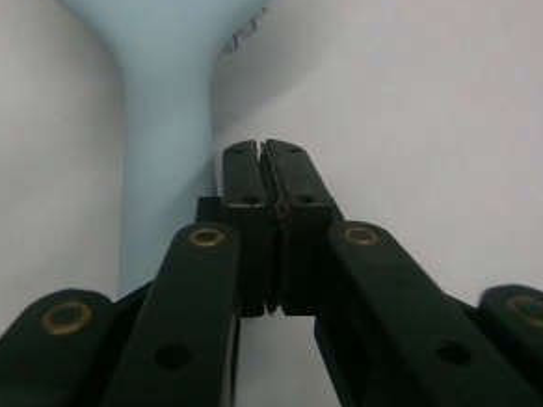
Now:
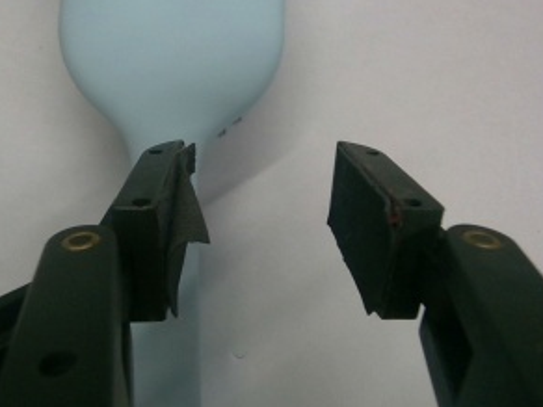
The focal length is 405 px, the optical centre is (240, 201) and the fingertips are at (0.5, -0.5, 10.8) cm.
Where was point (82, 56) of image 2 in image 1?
out of view
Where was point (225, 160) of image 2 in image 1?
[234, 83]
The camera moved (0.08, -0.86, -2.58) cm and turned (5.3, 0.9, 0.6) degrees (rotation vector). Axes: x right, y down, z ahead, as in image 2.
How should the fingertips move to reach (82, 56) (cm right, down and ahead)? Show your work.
Same point in image 1: out of view, so can't triangulate
Depth ≈ 11.1 cm
Right of the camera = (x - centre x) × depth / focal length = (82 - 240) × 11.1 / 405 = -4.3 cm
Down from the camera = (y - centre y) × depth / focal length = (56 - 201) × 11.1 / 405 = -4.0 cm
From the fingertips = (right, down, depth) - fingertips = (-4.3, -4.0, 11.1) - (0.5, -0.5, 10.8) = (-4.8, -3.5, 0.3) cm
Would the fingertips close on that exact spot? no
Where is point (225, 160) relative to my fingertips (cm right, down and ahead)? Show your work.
Same point in image 1: (234, 83)
Lens distortion: small
With the camera's turn undone = (234, 83) rotated by (-5.3, -0.9, -0.6) degrees = (227, 123)
Parallax in y = 123 - 160 = -37 px
Pixels from centre = 123 - 201 = -78 px
Depth = (focal length × move down - pixels from centre × move ahead) / parallax = (405 × (-0.86) - (-78) × (-2.58)) / (-37) = (-348.3 - 201.24) / (-37) = -549.54 / (-37) = 14.9 cm
Right of the camera = (x - centre x) × depth / focal length = (225 - 240) × 14.9 / 405 = -0.6 cm
Down from the camera = (y - centre y) × depth / focal length = (160 - 201) × 14.9 / 405 = -1.5 cm
From the fingertips = (right, down, depth) - fingertips = (-0.6, -1.5, 14.9) - (0.5, -0.5, 10.8) = (-1.1, -1.0, 4.1) cm
Would the fingertips close on that exact spot? no
